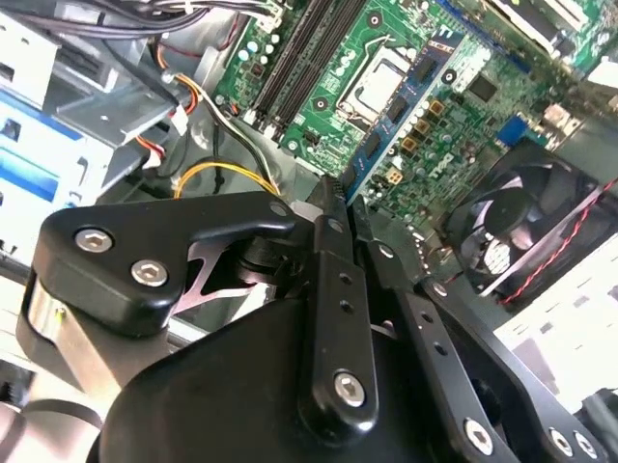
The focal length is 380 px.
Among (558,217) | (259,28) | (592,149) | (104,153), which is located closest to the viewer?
(104,153)

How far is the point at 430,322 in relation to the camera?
9.5 cm

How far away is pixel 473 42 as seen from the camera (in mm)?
294

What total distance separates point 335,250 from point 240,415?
6.0cm

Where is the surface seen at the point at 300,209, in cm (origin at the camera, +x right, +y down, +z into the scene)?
(-0.3, -0.7, 13.8)

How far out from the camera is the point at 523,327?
0.23 m

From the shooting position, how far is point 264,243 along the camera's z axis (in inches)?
4.39

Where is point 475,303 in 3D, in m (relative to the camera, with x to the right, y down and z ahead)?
(0.118, 0.053, 0.268)

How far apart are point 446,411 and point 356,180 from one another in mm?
107

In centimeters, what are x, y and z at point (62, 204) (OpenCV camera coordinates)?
(-13.4, -1.3, 20.8)

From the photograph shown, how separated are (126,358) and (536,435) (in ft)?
0.28

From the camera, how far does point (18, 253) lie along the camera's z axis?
223 mm

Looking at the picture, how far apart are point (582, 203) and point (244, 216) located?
193mm

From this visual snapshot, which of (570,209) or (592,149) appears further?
(592,149)

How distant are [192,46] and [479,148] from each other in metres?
0.26

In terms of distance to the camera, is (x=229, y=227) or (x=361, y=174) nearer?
(x=229, y=227)

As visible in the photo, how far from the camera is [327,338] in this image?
0.244ft

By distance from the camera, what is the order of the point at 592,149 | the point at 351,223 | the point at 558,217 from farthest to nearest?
the point at 592,149 > the point at 558,217 > the point at 351,223

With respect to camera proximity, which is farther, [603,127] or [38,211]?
[603,127]

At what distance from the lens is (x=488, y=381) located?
0.324 feet

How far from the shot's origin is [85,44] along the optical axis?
25.0cm

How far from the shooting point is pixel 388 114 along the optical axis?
160 mm

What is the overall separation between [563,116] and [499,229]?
11.7cm
